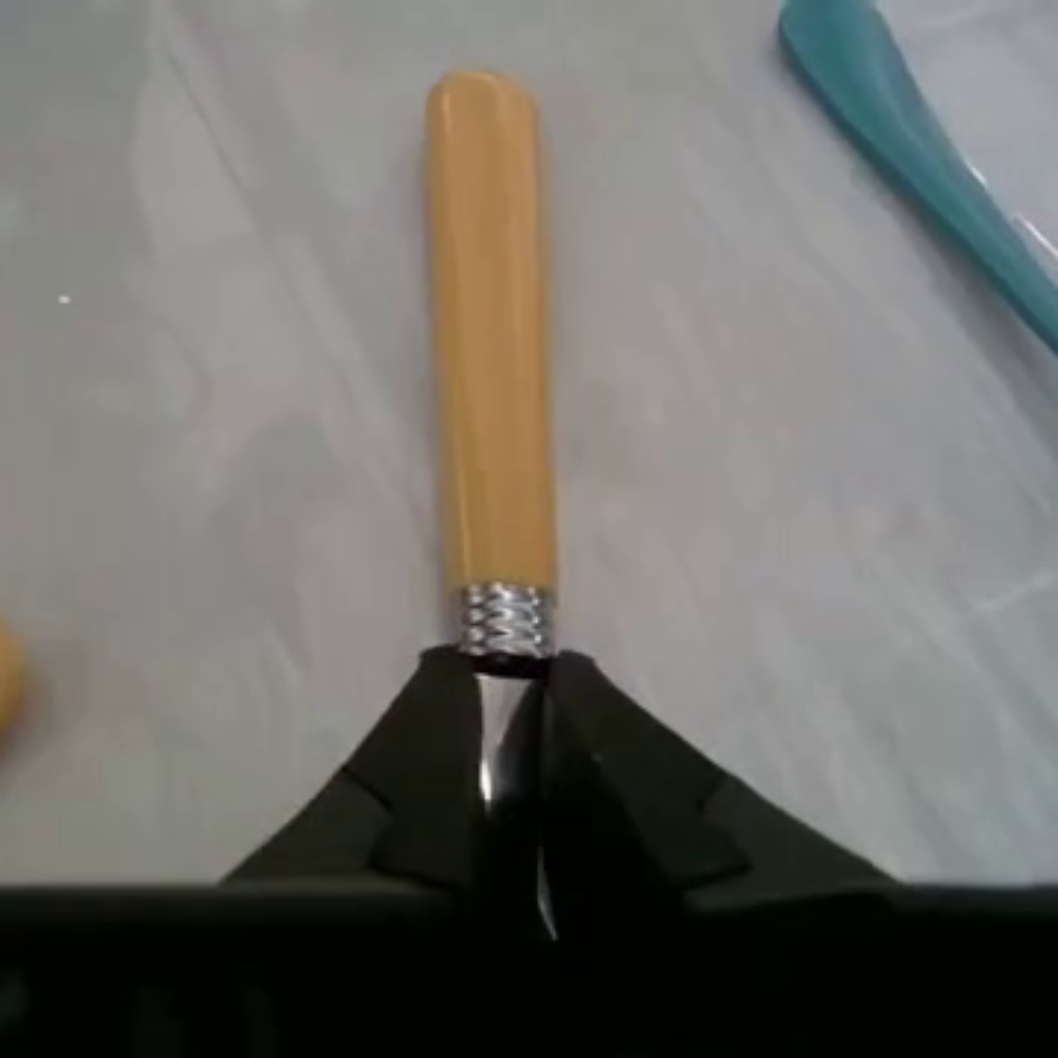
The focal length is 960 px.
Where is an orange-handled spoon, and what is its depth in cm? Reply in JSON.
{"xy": [489, 324], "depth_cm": 12.0}
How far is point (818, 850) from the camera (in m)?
0.064
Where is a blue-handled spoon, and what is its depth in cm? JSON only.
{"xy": [1053, 295], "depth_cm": 12.4}
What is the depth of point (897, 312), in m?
0.123
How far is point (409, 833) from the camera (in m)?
0.065
